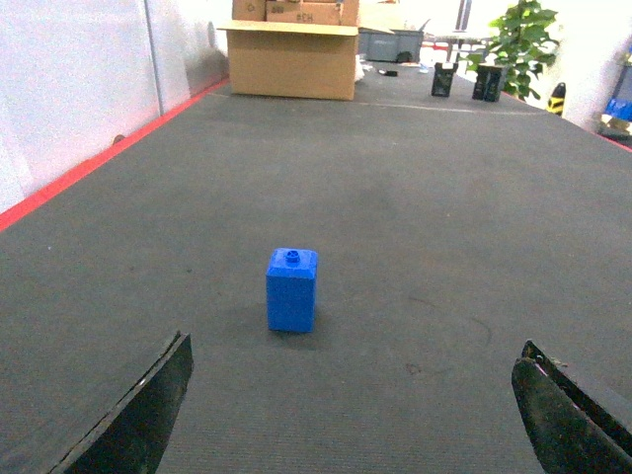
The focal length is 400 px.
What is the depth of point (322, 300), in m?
0.443
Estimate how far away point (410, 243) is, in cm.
56.6
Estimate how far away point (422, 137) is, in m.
1.068
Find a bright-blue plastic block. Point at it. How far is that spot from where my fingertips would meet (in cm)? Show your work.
Where the fingertips would meet: at (358, 335), depth ≈ 10.0 cm
Bright-blue plastic block: at (292, 269), depth ≈ 36.7 cm
Forward = object depth - fingertip depth = 36.7 - 10.0 = 26.7 cm
Right of the fingertips ≈ -3.7 cm
Down from the fingertips ≈ -0.1 cm
Straight-line distance = √(forward² + right² + down²) = √(26.7² + (-3.7)² + (-0.1)²) = 27.0 cm
